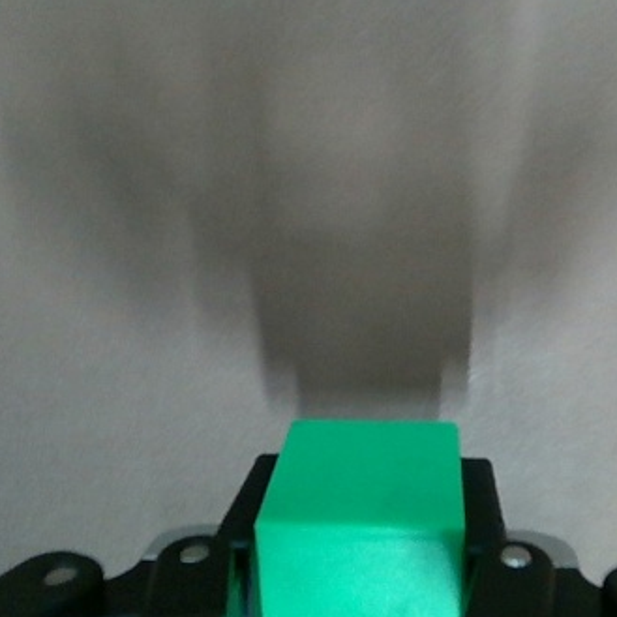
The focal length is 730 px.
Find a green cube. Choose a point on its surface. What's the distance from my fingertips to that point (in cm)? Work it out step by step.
Where the fingertips would meet: at (372, 530), depth ≈ 16.4 cm
Green cube: at (361, 574), depth ≈ 11.4 cm
Forward = object depth − fingertip depth = 11.4 − 16.4 = -5.0 cm
Right of the fingertips ≈ 0.1 cm
Down from the fingertips ≈ -1.2 cm
Total distance = √(forward² + right² + down²) = √((-5.0)² + 0.1² + (-1.2)²) = 5.1 cm
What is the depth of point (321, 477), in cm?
12.5
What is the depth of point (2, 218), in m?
0.179
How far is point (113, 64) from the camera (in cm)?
16.7
